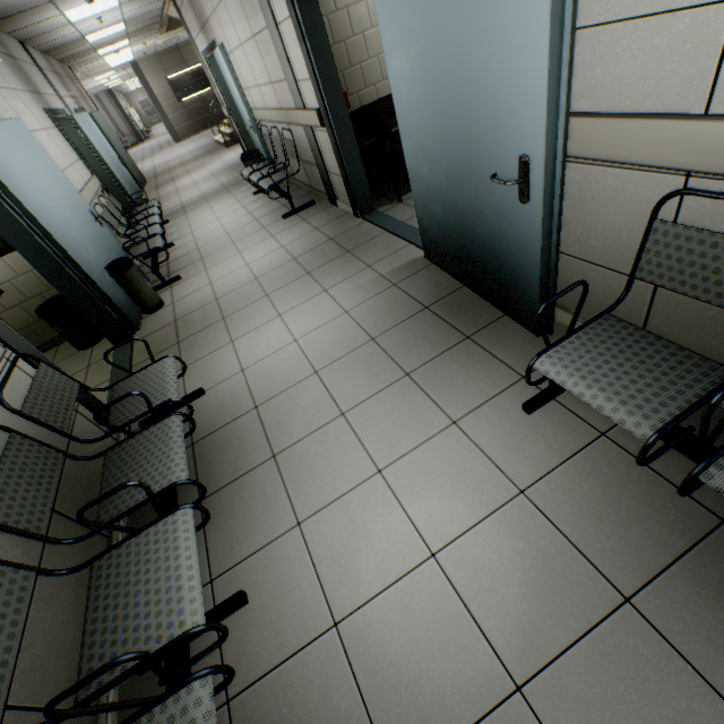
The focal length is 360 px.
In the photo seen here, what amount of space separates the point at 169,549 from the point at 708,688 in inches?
75.0

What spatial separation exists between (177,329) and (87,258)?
1118mm

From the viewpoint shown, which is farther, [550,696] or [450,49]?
[450,49]

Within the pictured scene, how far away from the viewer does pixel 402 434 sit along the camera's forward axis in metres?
2.09

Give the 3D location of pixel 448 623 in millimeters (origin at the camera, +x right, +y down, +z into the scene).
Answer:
(338, 1024, 1415)

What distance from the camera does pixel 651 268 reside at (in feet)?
5.01

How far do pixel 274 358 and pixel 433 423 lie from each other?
1504 mm

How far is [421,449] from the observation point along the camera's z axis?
1.99 m

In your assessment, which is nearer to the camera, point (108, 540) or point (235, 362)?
point (108, 540)

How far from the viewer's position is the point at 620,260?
1763mm

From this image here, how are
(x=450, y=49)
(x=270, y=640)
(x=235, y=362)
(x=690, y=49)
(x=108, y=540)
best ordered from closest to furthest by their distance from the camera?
(x=690, y=49) → (x=270, y=640) → (x=450, y=49) → (x=108, y=540) → (x=235, y=362)

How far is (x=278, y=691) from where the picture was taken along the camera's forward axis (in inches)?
56.0

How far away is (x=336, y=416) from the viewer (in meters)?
2.34

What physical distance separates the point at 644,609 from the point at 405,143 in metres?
2.90

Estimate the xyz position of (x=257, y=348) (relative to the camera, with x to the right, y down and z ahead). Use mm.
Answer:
(-912, -113, 3154)

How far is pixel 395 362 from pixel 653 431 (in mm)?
1512

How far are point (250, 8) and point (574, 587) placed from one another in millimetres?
6016

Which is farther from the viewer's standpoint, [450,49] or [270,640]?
[450,49]

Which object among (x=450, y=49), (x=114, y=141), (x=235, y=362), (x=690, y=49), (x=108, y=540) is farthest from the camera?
(x=114, y=141)

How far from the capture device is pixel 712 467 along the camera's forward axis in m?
1.12

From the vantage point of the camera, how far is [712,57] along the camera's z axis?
113cm

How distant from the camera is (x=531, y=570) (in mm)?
1456

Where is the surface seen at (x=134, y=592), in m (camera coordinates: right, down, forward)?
(-0.88, 0.88, 1.39)
